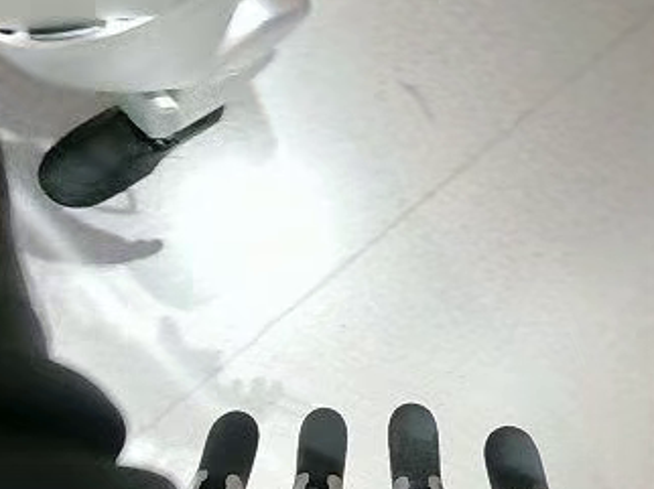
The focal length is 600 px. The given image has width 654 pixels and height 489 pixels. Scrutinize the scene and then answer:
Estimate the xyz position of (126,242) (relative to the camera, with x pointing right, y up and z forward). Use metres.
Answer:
(-0.181, 0.001, 0.550)

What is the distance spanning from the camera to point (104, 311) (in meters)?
0.544

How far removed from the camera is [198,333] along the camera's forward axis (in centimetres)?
56.3

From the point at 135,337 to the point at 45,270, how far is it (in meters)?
0.096

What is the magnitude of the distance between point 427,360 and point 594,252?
0.721 ft

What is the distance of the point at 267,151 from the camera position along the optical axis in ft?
1.917

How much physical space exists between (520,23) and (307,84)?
0.227 m

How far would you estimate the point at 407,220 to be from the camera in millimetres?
615

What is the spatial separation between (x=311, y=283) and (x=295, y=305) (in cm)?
2.7

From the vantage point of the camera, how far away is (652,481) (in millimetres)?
661

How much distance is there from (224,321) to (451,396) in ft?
0.827

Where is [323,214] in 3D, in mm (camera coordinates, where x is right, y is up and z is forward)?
(-3, 28, 594)

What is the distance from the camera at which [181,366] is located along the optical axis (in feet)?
1.827

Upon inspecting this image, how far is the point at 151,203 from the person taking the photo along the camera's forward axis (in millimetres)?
559

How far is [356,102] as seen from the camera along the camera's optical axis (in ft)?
1.979

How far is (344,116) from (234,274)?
0.605ft

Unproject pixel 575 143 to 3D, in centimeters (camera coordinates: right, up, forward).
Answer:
(26.1, 10.4, 65.2)

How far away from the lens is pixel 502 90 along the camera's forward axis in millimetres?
635
